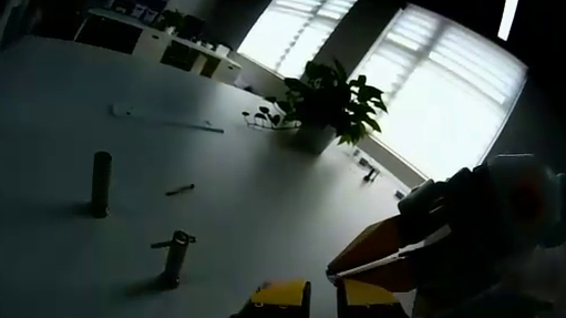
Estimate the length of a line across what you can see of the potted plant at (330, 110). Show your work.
True size ≈ 38.7 cm
Opposite edges: (285, 78), (365, 135)
Apparent size = √((365 − 285)² + (135 − 78)²) = 98 px
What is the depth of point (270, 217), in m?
0.36
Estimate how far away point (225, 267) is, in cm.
22.5
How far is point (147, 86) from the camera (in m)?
0.47
